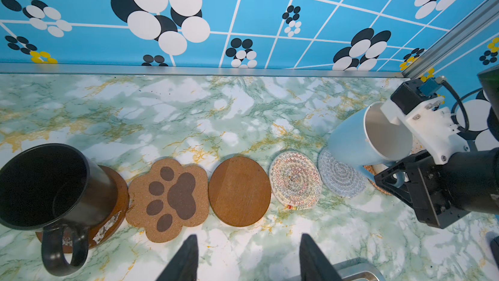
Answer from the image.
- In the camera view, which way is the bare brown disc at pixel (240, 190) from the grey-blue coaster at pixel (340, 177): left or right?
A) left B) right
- A
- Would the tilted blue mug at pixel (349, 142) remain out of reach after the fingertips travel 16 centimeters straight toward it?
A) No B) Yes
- B
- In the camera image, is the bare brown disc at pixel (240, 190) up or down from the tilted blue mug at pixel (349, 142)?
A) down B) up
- A
